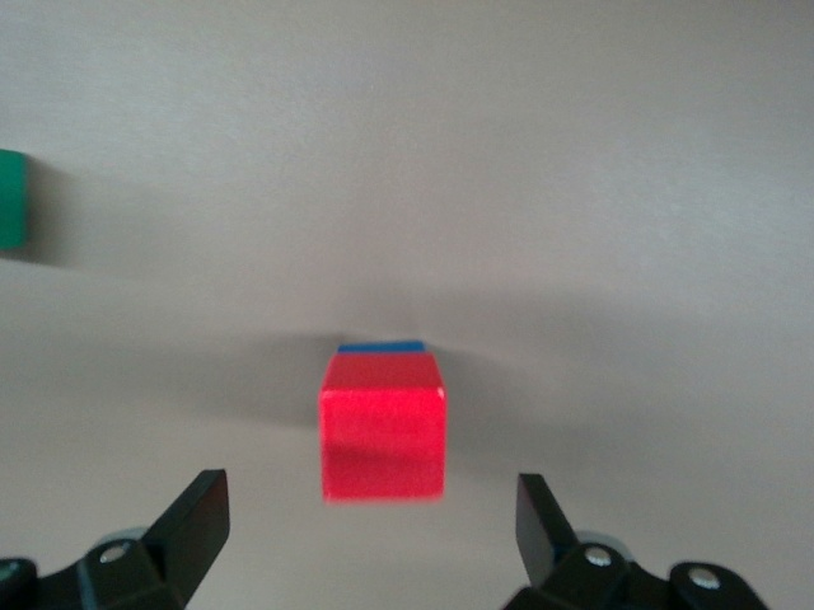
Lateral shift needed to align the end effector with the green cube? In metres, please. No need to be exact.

left: 0.19

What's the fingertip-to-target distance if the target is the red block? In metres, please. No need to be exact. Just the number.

0.05

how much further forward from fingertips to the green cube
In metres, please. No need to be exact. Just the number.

0.10

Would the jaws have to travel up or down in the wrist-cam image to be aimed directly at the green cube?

up

